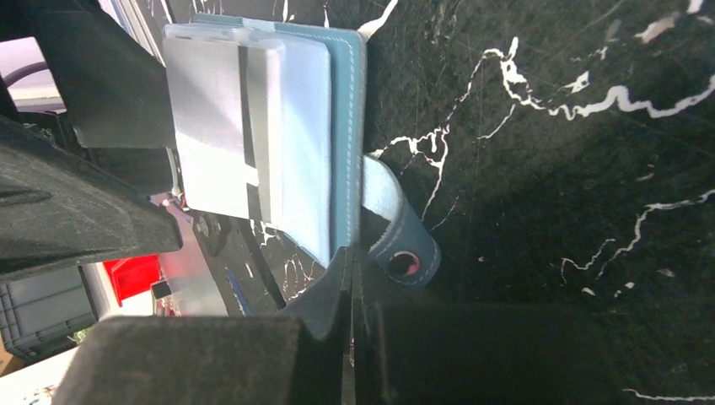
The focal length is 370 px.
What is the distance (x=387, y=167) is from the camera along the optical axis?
5.06 inches

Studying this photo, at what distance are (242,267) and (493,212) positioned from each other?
0.832 feet

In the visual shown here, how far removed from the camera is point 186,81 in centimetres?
15.5

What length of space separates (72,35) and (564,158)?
19.4 centimetres

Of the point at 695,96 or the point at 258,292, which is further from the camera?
the point at 258,292

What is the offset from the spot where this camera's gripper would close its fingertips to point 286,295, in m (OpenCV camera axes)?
(-0.040, 0.041, 0.092)

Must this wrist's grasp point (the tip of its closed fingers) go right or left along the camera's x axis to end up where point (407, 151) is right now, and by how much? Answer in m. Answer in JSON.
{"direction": "right", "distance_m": 0.024}

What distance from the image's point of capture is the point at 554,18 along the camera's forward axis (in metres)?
0.078

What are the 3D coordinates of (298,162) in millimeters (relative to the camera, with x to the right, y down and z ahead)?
(-24, -18, 151)

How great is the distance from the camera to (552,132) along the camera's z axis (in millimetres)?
84

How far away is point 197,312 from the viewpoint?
0.521 meters

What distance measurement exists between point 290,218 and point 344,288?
0.260 ft

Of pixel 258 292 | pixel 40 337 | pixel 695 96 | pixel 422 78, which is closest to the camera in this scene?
pixel 695 96

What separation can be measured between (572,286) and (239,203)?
14.2 cm

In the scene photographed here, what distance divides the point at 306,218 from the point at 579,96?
11.1 centimetres

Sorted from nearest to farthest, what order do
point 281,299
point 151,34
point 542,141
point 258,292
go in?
point 542,141
point 281,299
point 258,292
point 151,34

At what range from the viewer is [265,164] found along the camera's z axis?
16.3cm

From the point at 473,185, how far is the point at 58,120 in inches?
12.08

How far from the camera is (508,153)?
94 millimetres

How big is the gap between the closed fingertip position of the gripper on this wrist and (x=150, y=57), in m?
0.123

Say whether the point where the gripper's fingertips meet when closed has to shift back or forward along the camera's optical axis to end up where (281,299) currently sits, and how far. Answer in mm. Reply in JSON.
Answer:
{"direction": "forward", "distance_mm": 118}

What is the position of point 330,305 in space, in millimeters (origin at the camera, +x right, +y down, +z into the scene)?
(-6, 22, 83)

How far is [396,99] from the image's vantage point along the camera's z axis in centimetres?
12.0

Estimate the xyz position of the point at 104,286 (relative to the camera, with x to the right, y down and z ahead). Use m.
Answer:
(-1.325, 0.419, 1.893)

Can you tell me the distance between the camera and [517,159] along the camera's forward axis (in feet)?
0.305

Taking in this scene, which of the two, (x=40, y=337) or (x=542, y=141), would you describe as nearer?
(x=542, y=141)

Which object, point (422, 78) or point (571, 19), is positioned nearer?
point (571, 19)
